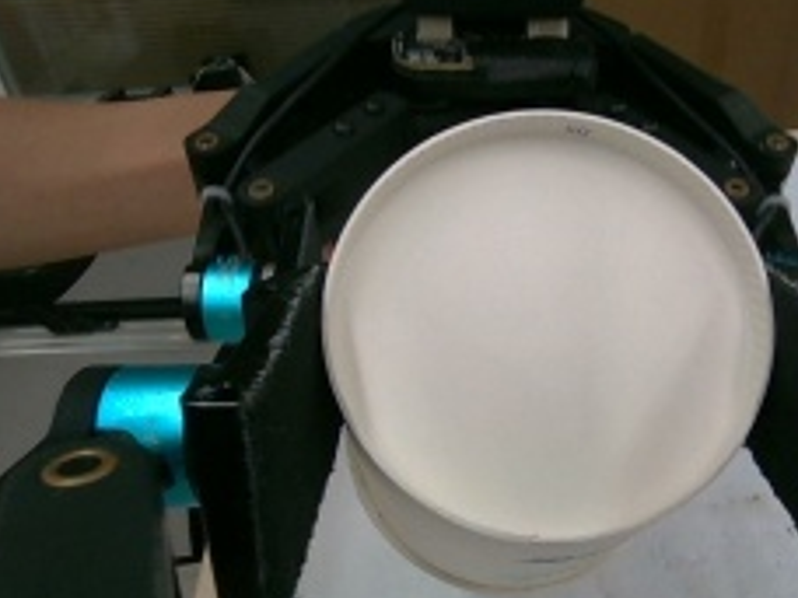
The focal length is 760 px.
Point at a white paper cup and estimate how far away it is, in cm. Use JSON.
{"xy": [547, 316], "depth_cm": 9.2}
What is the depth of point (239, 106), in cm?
16.4
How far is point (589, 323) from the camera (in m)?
0.092
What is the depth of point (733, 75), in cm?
179.1
